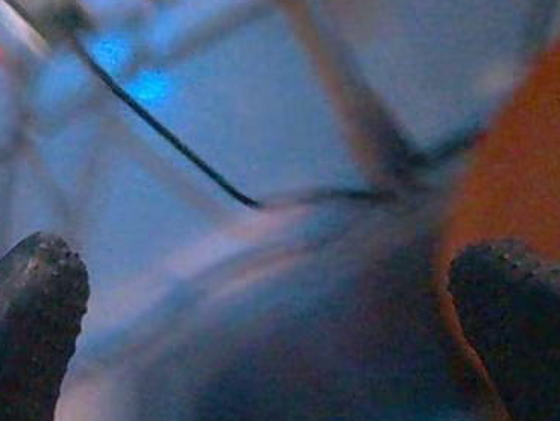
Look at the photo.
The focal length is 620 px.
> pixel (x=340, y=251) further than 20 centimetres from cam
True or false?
true
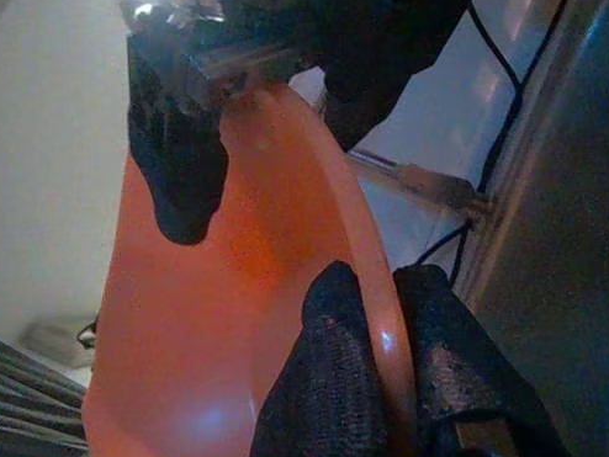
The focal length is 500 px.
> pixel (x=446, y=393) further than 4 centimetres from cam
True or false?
true
